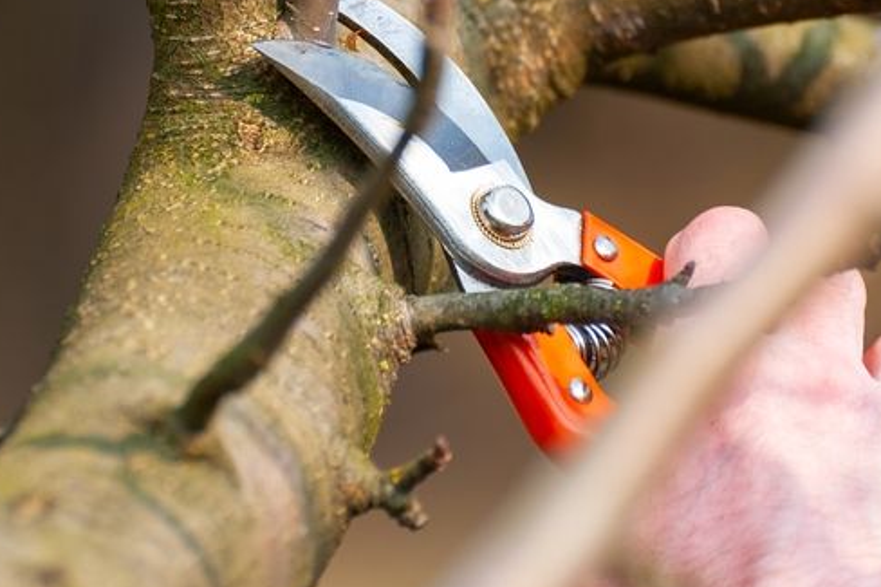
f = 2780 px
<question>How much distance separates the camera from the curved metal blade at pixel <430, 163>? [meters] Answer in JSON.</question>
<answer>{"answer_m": 0.606}</answer>
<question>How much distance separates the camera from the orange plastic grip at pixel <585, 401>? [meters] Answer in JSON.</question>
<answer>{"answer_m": 0.590}</answer>
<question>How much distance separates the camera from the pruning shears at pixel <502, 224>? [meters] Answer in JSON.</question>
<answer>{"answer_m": 0.606}</answer>
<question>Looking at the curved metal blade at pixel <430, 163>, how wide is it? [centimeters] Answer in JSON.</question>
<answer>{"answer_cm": 2.5}</answer>
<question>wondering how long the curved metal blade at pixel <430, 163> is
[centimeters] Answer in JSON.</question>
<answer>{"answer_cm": 7.9}</answer>
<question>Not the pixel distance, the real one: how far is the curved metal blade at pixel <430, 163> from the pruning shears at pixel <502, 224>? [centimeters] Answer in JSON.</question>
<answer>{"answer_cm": 2.1}</answer>
